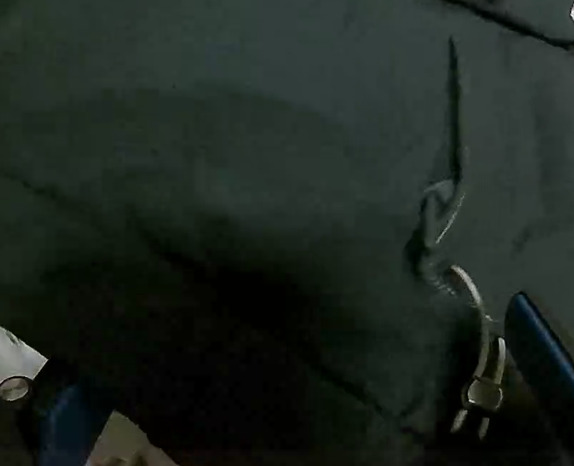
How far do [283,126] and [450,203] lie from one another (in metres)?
0.083

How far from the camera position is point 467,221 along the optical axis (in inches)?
7.50

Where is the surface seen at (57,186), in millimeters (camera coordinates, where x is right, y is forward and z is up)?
(-84, 145, 14)

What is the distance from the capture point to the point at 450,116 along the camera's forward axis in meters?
0.214

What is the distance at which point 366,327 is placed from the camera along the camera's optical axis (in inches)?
5.93

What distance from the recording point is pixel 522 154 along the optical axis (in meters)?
0.223

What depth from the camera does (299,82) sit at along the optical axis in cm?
19.6

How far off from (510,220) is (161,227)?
16.3 centimetres

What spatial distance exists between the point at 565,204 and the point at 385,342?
151 mm

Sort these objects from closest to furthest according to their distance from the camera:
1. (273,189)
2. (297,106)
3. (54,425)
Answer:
(54,425)
(273,189)
(297,106)

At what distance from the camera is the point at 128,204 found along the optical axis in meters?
0.150

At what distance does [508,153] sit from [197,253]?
175mm

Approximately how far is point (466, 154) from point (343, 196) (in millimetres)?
77

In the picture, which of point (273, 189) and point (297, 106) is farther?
point (297, 106)

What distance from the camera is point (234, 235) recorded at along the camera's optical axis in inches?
6.10

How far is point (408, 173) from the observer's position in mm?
192

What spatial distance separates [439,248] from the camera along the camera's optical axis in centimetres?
17.8

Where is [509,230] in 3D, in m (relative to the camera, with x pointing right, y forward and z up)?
(0.109, 0.199, -0.001)

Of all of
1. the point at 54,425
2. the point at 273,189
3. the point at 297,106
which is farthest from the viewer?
the point at 297,106

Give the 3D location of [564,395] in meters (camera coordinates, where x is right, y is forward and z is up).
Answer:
(0.057, 0.076, -0.036)
